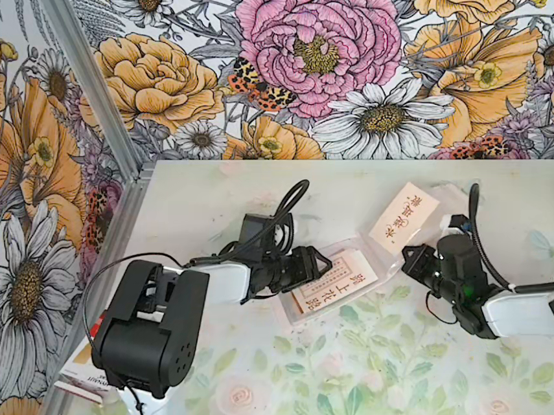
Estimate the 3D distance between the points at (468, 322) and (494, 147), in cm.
63.4
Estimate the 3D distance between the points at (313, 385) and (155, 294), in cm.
40.9
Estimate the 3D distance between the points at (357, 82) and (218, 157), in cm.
42.3
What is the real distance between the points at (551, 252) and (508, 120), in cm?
33.3
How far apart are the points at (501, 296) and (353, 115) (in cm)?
61.4
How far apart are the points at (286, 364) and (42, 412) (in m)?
0.457
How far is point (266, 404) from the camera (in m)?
0.862
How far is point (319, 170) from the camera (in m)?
1.246
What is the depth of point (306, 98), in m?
1.126
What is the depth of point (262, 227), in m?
0.825
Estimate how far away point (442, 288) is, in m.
0.837
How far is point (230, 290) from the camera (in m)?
0.706
